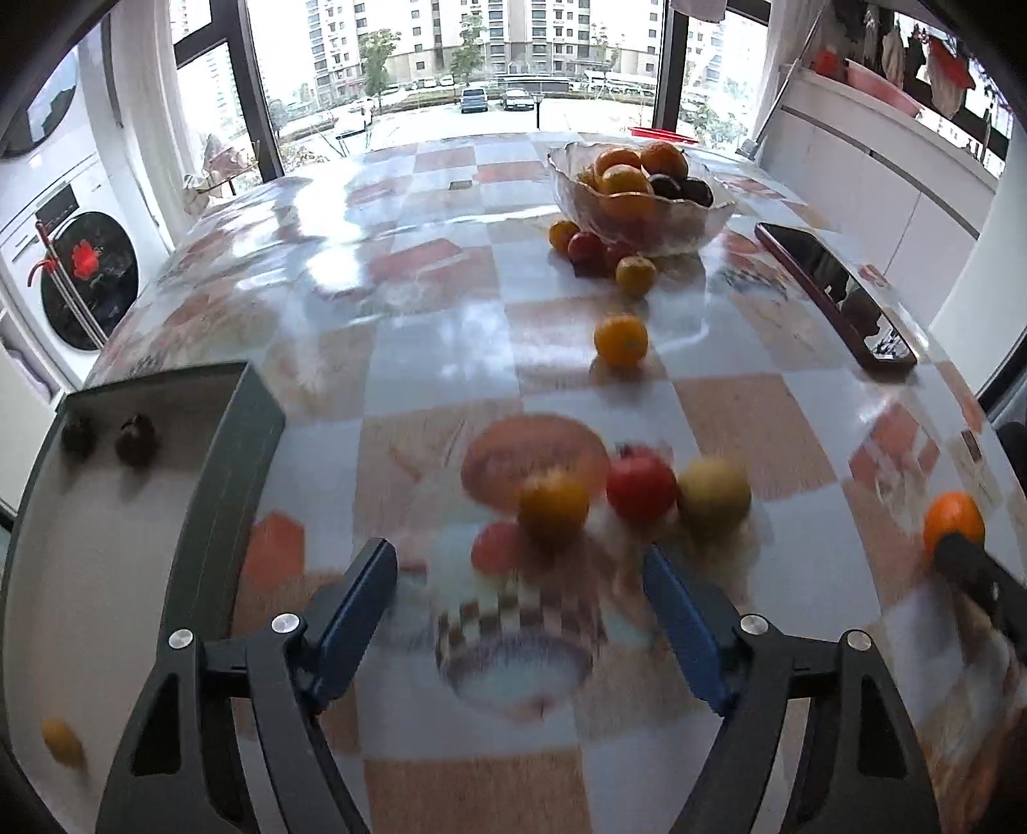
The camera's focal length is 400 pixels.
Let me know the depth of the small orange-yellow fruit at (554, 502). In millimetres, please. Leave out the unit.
113

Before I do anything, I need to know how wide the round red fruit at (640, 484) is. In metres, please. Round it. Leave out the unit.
0.02

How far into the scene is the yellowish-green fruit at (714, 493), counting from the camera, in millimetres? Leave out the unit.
111

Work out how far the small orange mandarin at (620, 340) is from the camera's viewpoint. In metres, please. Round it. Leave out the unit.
0.15

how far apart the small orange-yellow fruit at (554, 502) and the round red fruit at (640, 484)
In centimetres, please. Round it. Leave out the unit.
3

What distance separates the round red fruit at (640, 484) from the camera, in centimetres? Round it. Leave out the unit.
12

